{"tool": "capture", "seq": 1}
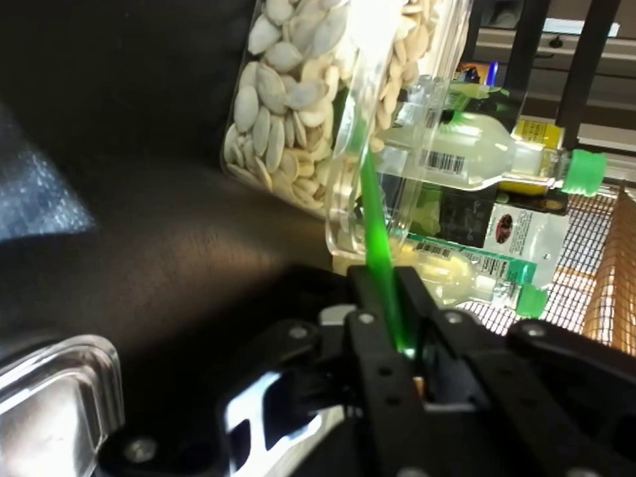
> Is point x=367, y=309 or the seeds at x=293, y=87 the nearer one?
point x=367, y=309
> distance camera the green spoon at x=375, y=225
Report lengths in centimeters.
18 cm
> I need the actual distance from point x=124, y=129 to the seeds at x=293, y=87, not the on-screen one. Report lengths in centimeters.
7 cm
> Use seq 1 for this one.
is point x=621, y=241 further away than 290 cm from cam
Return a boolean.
false
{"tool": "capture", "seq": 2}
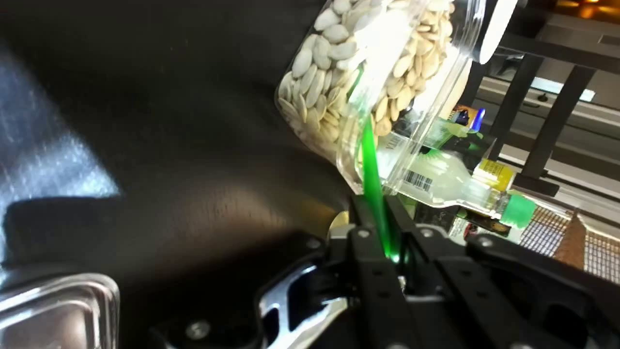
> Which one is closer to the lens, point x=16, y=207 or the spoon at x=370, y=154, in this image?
point x=16, y=207
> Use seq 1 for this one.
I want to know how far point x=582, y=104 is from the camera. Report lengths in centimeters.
109 cm
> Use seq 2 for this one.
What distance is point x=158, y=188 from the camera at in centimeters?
17 cm
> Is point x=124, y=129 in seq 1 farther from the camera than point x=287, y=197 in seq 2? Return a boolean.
false
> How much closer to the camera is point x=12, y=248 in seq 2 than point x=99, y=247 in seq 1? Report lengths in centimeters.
3 cm
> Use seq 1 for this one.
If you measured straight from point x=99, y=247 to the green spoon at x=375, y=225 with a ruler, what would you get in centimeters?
10 cm
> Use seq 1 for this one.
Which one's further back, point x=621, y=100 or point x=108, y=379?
point x=621, y=100
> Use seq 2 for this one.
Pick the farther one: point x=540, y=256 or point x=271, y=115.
point x=271, y=115
